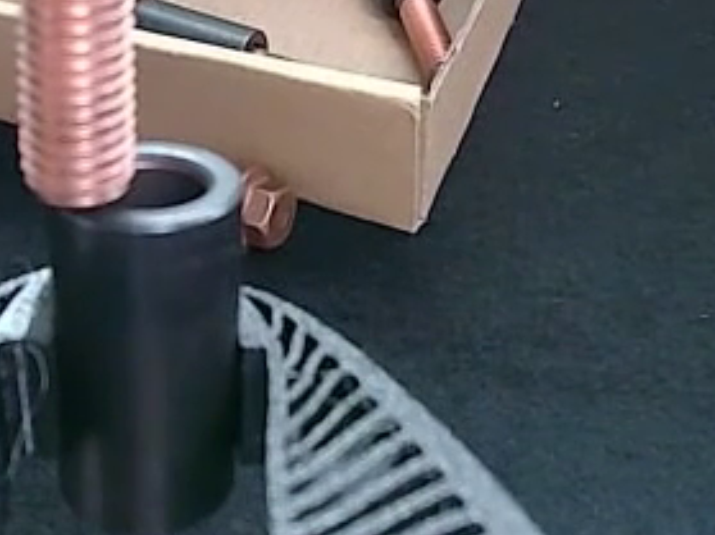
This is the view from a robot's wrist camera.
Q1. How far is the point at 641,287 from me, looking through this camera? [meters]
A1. It's roughly 0.273m from the lens.

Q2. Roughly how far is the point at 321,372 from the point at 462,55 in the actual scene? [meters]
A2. The distance is about 0.159m.

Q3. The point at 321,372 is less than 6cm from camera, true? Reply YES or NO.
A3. NO

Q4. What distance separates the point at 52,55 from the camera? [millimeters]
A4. I'd say 96mm.

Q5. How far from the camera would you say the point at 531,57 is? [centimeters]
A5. It's about 32.6cm away.

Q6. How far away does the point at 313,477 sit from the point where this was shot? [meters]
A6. Roughly 0.104m from the viewpoint.

